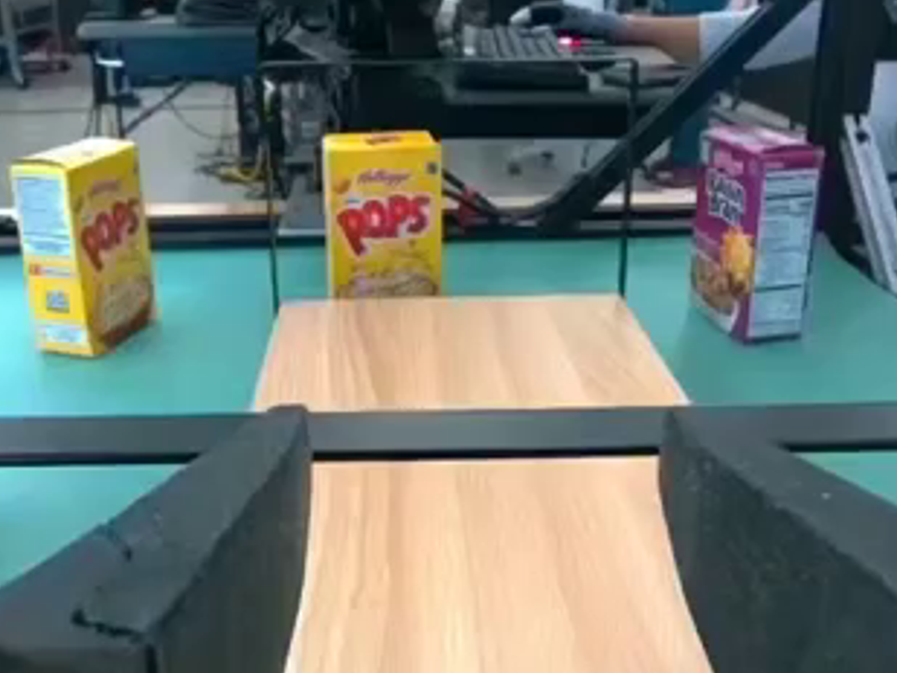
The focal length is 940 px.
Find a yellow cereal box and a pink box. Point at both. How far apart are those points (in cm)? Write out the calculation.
Yellow cereal box: pixel (76, 181), depth ≈ 55.9 cm
Pink box: pixel (759, 187), depth ≈ 54.6 cm
Difference in the image plane ≈ 40.1 cm
Depth difference = 55.9 − 54.6 = 1.3 cm
Total distance = √(difference in the image plane² + depth difference²) = √(40.1² + 1.3²) = 40.1 cm
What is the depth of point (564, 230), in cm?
80.9
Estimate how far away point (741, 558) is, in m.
0.084
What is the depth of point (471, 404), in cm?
41.7
